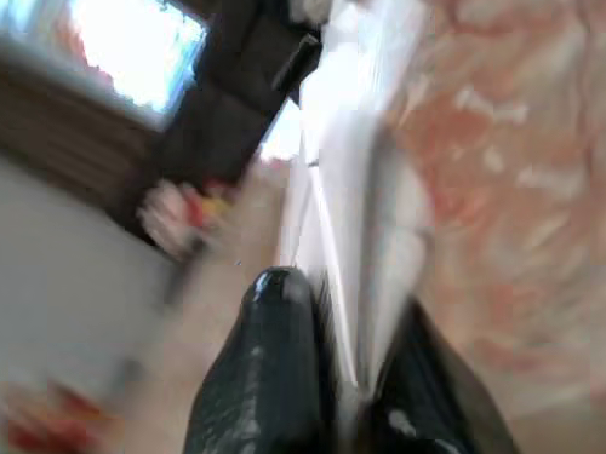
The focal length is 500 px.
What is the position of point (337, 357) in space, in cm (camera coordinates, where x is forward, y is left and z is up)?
(6.6, -0.5, -1.8)

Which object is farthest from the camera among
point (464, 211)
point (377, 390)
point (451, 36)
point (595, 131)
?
point (451, 36)

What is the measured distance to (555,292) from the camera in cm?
19.5

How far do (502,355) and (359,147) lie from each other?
0.159m

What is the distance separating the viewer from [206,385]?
0.209ft

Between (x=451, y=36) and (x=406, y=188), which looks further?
(x=451, y=36)

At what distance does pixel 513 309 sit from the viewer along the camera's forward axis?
20.9 centimetres

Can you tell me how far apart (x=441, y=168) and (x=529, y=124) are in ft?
0.202

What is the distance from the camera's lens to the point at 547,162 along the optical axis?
0.758 ft

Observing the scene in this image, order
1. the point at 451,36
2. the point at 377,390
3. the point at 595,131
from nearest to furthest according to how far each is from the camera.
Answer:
the point at 377,390, the point at 595,131, the point at 451,36

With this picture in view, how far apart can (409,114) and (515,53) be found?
0.326ft

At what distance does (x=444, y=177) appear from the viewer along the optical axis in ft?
0.981

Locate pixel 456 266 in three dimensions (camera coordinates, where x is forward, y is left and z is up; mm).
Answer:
(253, -78, -21)

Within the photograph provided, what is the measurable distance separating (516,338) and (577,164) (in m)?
0.080

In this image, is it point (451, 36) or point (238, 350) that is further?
point (451, 36)

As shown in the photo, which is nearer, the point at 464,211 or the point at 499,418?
the point at 499,418

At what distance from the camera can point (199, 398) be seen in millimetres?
64

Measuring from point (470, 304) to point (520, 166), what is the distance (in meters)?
0.073

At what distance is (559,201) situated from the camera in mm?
214

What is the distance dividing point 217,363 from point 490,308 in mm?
182

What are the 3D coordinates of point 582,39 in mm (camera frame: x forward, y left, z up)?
(249, -137, 92)

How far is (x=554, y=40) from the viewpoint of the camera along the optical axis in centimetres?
26.7

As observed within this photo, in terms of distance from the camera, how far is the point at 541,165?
23.3 centimetres
